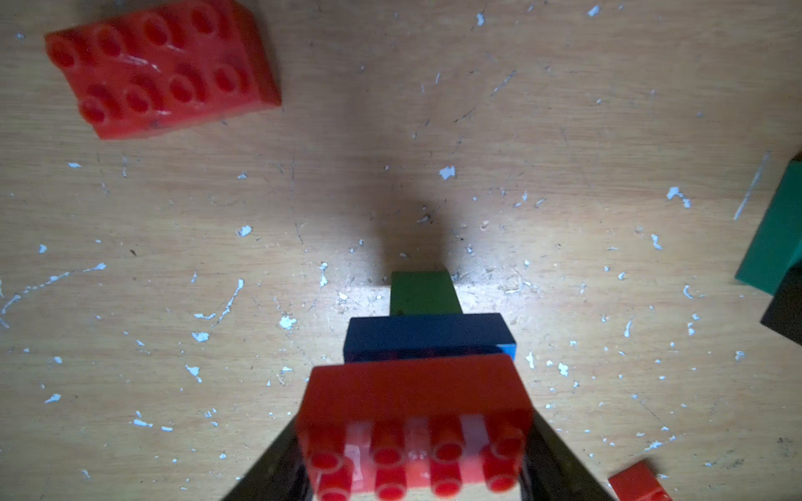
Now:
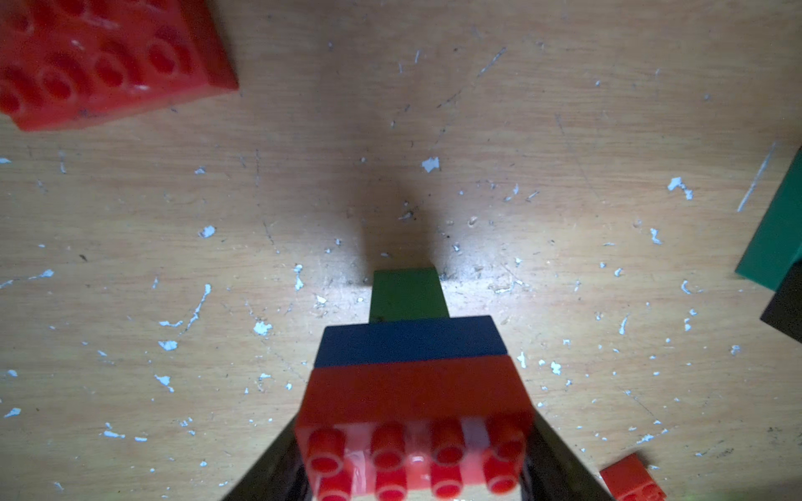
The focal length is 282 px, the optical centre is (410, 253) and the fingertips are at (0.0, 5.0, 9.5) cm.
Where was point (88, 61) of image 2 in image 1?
[164, 81]
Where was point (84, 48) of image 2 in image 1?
[161, 71]
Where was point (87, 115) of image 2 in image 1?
[158, 126]
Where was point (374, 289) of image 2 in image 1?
[392, 287]
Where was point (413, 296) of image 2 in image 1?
[428, 294]
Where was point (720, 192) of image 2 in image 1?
[715, 201]
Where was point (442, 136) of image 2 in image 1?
[458, 147]
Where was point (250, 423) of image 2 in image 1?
[270, 415]
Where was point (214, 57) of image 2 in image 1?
[263, 78]
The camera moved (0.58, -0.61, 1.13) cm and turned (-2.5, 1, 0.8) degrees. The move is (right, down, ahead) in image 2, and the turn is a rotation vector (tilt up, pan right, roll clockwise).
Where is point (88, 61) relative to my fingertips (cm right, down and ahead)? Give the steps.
In image 1: (164, 81)
Lens distortion: small
Corrected for the turn = (164, 81) rotated by (2.5, -1, -0.8) degrees = (145, 64)
Disparity in x = 145 − 88 = 57 px
Pixels from centre = 145 − 410 = -265 px
Depth = (focal length × move right − pixels from centre × move ahead) ÷ disparity = (282 × 0.58 − (-265) × 1.13) ÷ 57 = (163.56 − (-299.45)) ÷ 57 = 463.01 ÷ 57 = 8.1 cm
Right of the camera ≈ -9.3 cm
Down from the camera ≈ -5.2 cm
From the fingertips = (right, down, depth) − fingertips = (-9.3, -5.2, 8.1) − (0.0, 5.0, 9.5) = (-9.3, -10.2, -1.4) cm
Between the fingers? no
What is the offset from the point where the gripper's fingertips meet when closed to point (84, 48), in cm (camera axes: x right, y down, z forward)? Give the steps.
In image 1: (161, 71)
Lens distortion: small
Corrected for the turn = (161, 71) rotated by (2.5, -1, -0.8) degrees = (142, 54)
Disparity in x = 142 − 84 = 58 px
Pixels from centre = 142 − 410 = -268 px
Depth = (focal length × move right − pixels from centre × move ahead) ÷ disparity = (282 × 0.58 − (-268) × 1.13) ÷ 58 = (163.56 − (-302.84)) ÷ 58 = 466.4 ÷ 58 = 8.0 cm
Right of the camera ≈ -9.2 cm
Down from the camera ≈ -5.5 cm
From the fingertips = (right, down, depth) − fingertips = (-9.2, -5.5, 8.0) − (0.0, 5.0, 9.5) = (-9.2, -10.5, -1.5) cm
Between the fingers? no
